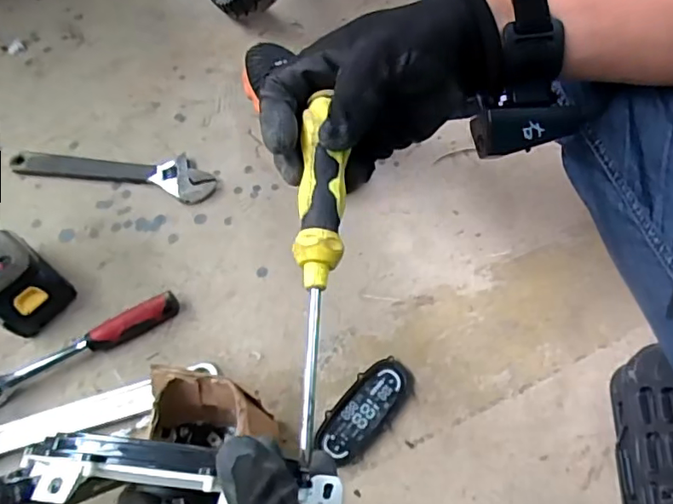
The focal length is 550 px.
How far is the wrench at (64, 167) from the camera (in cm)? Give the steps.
Edges: (17, 153), (218, 188)
True span across the view ≈ 28.4 cm
Apparent span = √((218 − 17)² + (188 − 153)²) = 204 px
Distance = focal length × true span / apparent span = 550 × 28.4 / 204 = 76.6 cm
